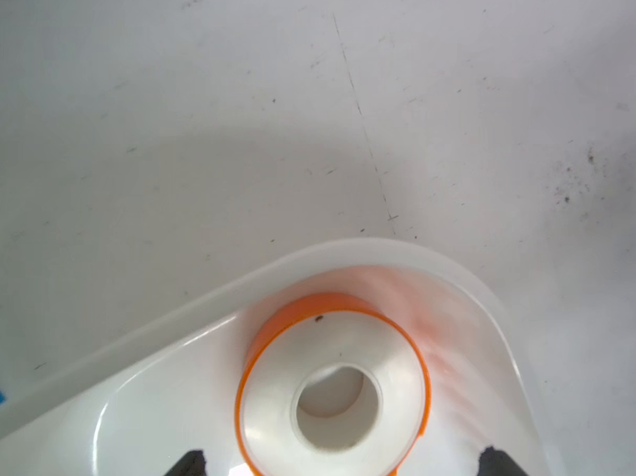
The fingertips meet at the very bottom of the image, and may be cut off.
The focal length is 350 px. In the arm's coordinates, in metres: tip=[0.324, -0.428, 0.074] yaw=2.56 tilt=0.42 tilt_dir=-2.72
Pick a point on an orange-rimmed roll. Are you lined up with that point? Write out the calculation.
Orange-rimmed roll: at (337, 451)
Spot straight below the gripper: (323, 376)
Gap right in the picture: about 0.001 m
Gap up in the picture: about -0.015 m
Picture right, in the arm's axes = (cos(yaw), sin(yaw)) = (cos(2.56), sin(2.56)) = (-0.836, 0.549)
Picture up, in the arm's axes = (-sin(yaw), cos(yaw)) = (-0.549, -0.836)
Move = gap right * picture right + gap up * picture up = 0.001 * (-0.836, 0.549) + (-0.015) * (-0.549, -0.836) = (0.007, 0.013) m
Target = tip + move = (0.324, -0.428) + (0.007, 0.013) = (0.331, -0.415) m
Distance to move = sqrt(0.007^2 + 0.013^2) = 0.015 m
Lined up (within 0.02 m)? 0.015 < 0.02, so yes
